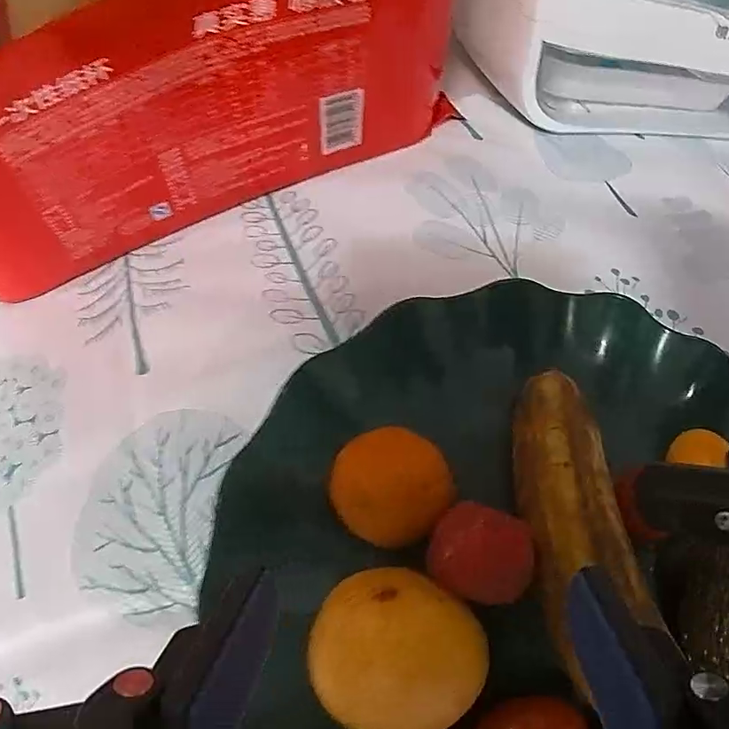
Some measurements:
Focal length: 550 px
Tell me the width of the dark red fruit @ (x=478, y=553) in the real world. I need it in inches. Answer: 1.3 inches.
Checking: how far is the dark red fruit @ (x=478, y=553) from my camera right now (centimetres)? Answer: 15.3 centimetres.
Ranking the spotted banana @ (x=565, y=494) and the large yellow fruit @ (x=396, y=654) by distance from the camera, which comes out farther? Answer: The spotted banana.
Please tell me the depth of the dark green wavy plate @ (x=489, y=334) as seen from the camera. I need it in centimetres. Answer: 21.2 centimetres.
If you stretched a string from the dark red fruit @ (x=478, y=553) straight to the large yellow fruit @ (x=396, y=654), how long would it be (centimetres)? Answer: 3.7 centimetres.
